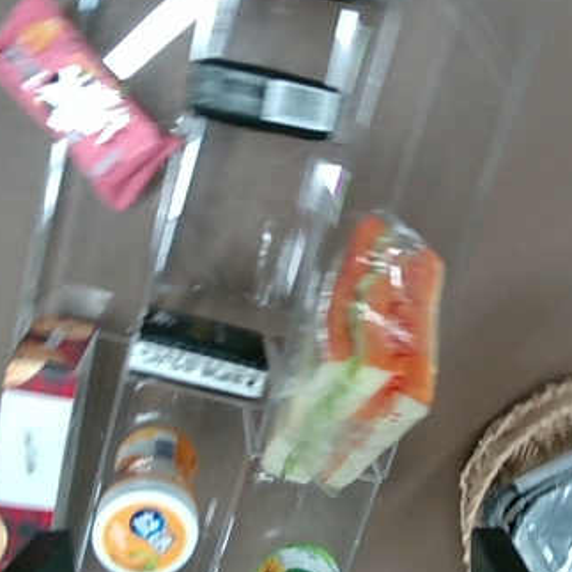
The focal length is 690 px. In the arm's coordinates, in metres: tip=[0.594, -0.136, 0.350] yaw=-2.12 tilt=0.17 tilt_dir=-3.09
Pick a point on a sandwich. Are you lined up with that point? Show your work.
Sandwich: at (367, 347)
Going straight down, the gripper lands at: (263, 247)
Error right in the image ≈ 0.038 m
Error up in the image ≈ 0.005 m (as if seen from straight overhead; perspective puts the point's pixel below the landing spot)
Image right, in the arm's axes = (cos(yaw), sin(yaw)) = (cos(-2.12), sin(-2.12)) = (-0.522, -0.853)
Image up, in the arm's axes = (-sin(yaw), cos(yaw)) = (0.853, -0.522)
Move = error right × image right + error up × image up = 0.038 × (-0.522, -0.853) + 0.005 × (0.853, -0.522) = (-0.016, -0.035) m
Goal = tip + move = (0.594, -0.136) + (-0.016, -0.035) = (0.578, -0.171) m
Distance to move = √((-0.016)² + (-0.035)²) = 0.038 m
Lined up (within 0.02 m)? 0.038 ≥ 0.02, so no
